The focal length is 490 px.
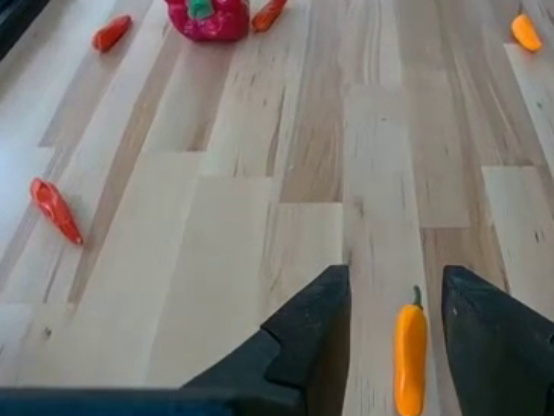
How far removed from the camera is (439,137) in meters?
0.318

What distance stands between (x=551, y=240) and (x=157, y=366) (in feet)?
0.707

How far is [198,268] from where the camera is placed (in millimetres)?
274

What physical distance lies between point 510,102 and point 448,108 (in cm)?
4.6

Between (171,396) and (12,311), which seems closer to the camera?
(171,396)

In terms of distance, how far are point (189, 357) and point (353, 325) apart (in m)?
0.079

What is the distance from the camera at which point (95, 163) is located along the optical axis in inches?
13.30

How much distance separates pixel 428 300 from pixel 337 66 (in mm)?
212

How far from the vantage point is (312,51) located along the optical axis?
399 millimetres

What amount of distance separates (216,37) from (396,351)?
29.5 centimetres

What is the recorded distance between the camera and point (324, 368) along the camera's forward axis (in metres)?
0.068

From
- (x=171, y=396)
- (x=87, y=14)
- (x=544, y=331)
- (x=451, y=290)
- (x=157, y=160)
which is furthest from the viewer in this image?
(x=87, y=14)

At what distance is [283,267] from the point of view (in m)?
0.268

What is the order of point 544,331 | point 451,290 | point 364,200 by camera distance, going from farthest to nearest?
1. point 364,200
2. point 451,290
3. point 544,331

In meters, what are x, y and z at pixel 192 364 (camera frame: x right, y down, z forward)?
(-0.038, 0.073, 0.239)

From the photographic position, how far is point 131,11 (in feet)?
1.533

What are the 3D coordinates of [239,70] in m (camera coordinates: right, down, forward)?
(-0.027, -0.106, 0.391)

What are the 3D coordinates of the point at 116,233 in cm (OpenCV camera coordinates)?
(-8.9, 1.5, 29.7)

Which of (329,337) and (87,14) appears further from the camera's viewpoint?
(87,14)

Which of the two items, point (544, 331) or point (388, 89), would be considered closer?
point (544, 331)

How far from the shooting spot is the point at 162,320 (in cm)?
25.6

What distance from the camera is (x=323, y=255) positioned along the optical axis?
269mm

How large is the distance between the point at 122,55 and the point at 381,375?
32.9cm
